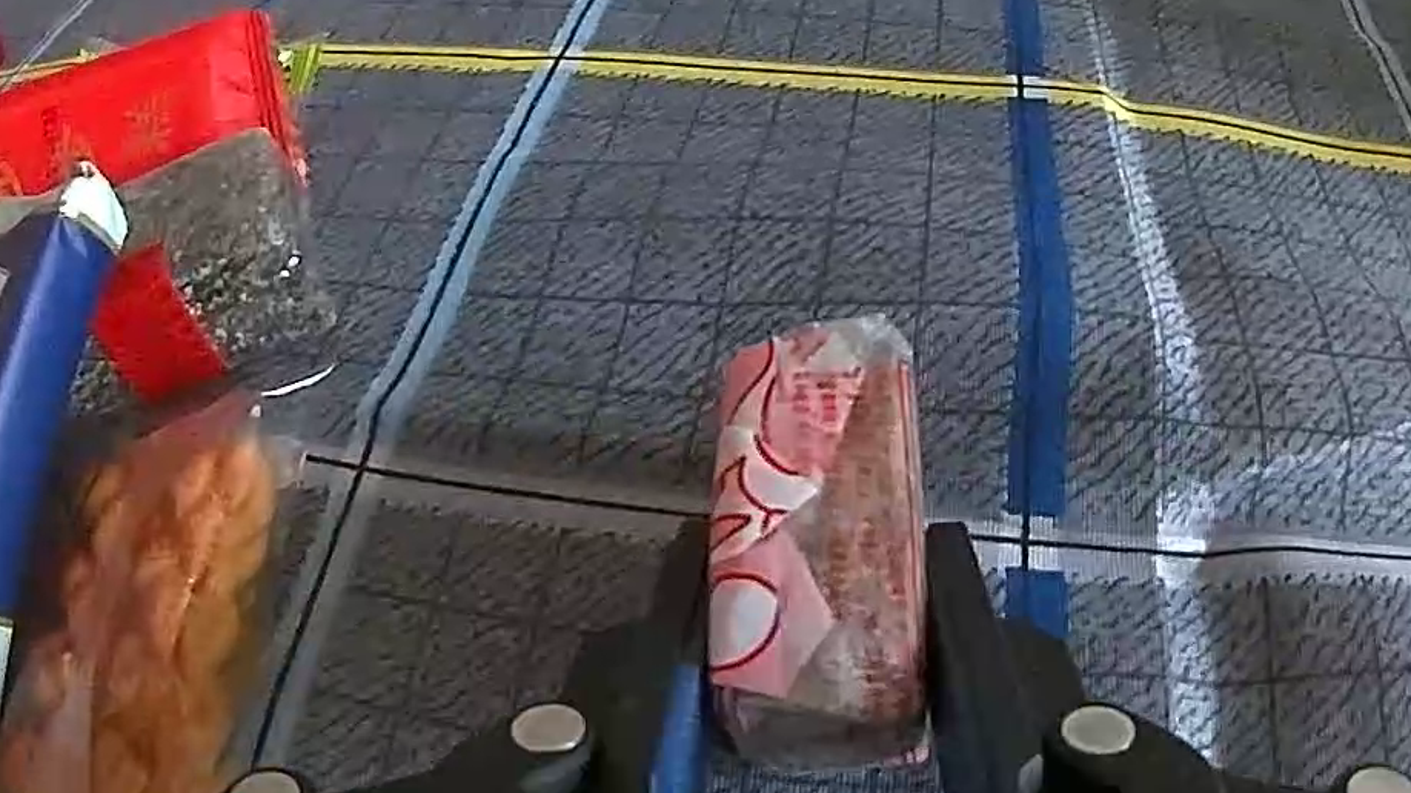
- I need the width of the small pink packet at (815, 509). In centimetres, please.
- Around 2.3 centimetres, I'd say.
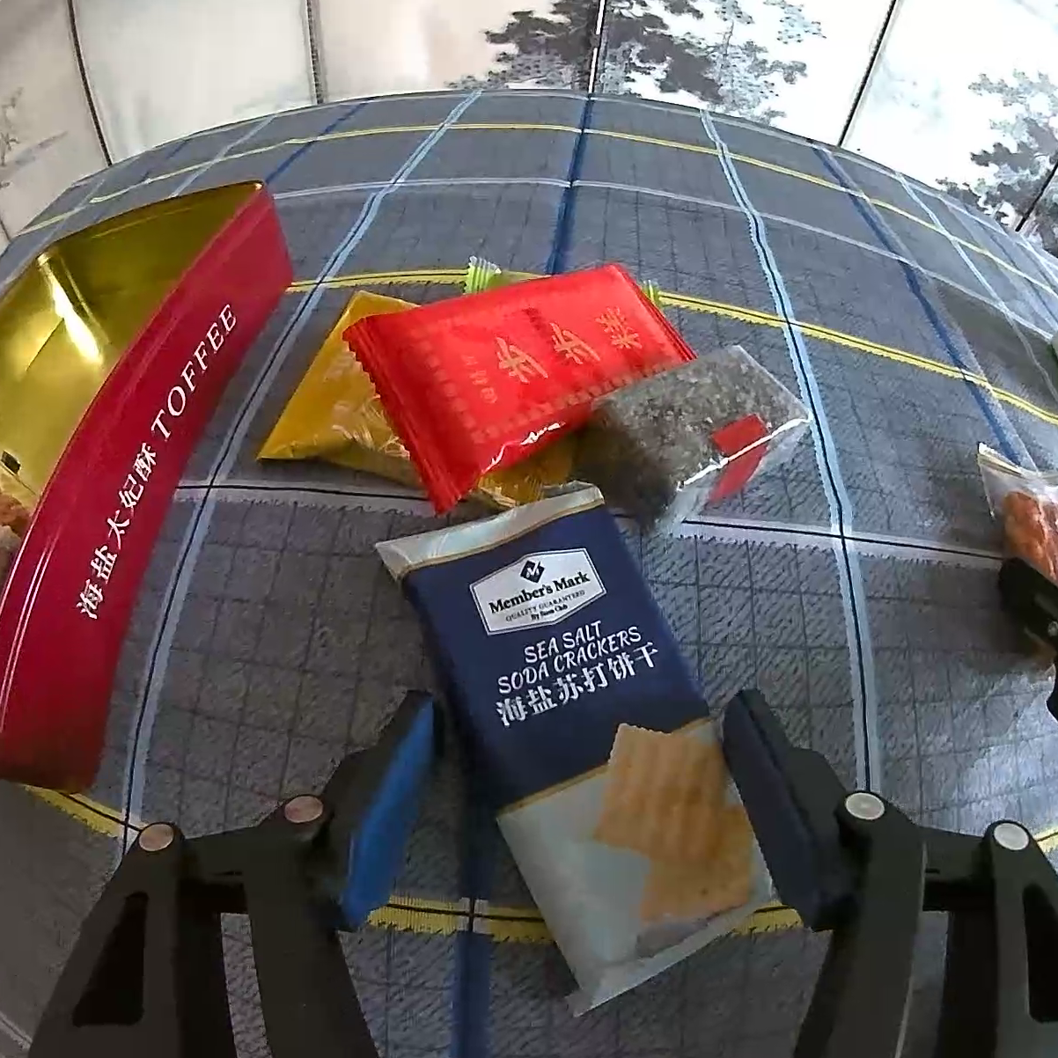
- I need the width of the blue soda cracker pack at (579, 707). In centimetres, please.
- Around 5.2 centimetres, I'd say.
